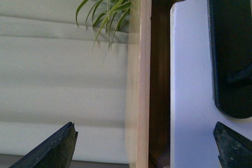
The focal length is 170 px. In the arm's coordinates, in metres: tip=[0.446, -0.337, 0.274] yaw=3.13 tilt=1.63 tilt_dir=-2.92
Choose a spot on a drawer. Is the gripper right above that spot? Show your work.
Drawer: at (190, 100)
Where the gripper would land: (182, 127)
Gap right in the image ~ 0.012 m
Gap up in the image ~ -0.011 m (measured in the arm's xy plane; from this camera angle, the point appears above the landing spot)
Image right, in the arm's axes = (cos(yaw), sin(yaw)) = (cos(3.13), sin(3.13)) = (-1.000, 0.012)
Image up, in the arm's axes = (-sin(yaw), cos(yaw)) = (-0.012, -1.000)
Move = gap right * image right + gap up * image up = 0.012 * (-1.000, 0.012) + (-0.011) * (-0.012, -1.000) = (-0.012, 0.011) m
Target = tip + move = (0.446, -0.337) + (-0.012, 0.011) = (0.434, -0.326) m
Distance to move = sqrt((-0.012)**2 + 0.011**2) = 0.016 m
Lined up (within 0.02 m)? 0.016 < 0.02, so yes
